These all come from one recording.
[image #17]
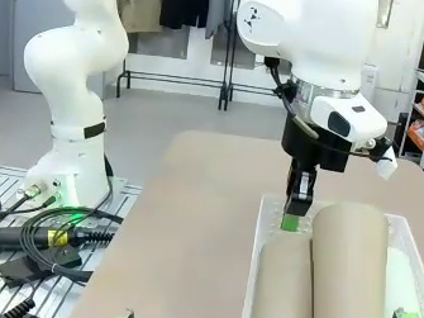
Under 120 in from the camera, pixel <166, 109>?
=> nope
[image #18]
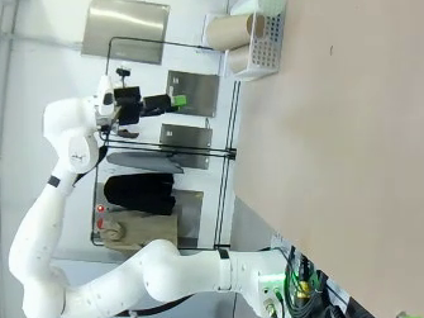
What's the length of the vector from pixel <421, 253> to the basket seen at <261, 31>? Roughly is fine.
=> 27 in
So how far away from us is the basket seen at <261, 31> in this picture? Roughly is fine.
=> 39 in
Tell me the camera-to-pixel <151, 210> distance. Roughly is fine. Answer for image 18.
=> 172 in
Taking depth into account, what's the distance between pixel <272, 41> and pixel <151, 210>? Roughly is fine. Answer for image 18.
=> 139 in
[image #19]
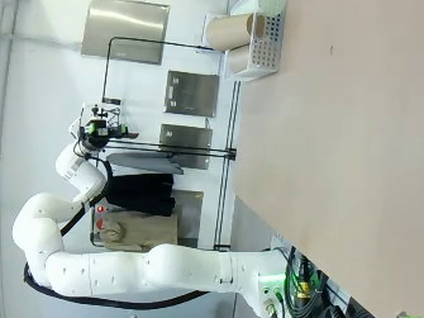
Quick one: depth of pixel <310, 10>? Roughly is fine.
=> 34 in
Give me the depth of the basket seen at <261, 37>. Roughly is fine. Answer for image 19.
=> 39 in
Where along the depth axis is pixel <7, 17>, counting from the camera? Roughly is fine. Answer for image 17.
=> 175 in
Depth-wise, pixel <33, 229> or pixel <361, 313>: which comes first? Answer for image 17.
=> pixel <361, 313>
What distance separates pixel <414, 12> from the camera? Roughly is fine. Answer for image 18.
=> 20 in
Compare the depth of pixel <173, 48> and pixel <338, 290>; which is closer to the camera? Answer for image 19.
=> pixel <338, 290>
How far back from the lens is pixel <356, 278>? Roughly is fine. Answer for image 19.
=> 23 in
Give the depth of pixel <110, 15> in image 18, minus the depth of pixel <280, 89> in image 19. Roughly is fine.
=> 127 in
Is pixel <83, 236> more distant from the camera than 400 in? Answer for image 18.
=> nope
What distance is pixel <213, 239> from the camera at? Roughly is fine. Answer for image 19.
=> 182 in
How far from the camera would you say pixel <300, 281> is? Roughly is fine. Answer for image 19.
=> 42 in
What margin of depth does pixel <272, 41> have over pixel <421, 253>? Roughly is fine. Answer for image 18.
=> 22 in
